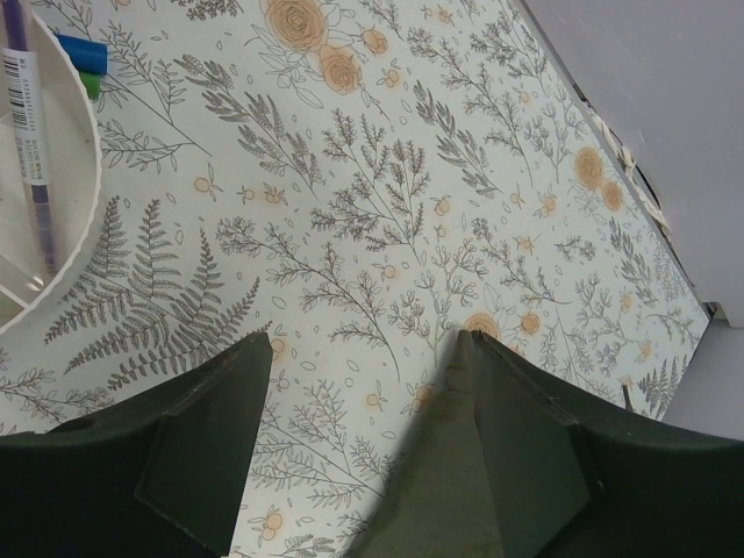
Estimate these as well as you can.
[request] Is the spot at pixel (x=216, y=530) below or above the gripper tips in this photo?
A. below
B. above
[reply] A
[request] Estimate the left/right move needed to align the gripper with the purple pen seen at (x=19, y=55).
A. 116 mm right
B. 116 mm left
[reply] B
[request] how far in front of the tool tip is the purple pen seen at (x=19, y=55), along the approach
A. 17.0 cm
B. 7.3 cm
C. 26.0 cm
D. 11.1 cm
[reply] B
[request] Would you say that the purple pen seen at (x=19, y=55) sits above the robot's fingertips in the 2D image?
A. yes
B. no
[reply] A
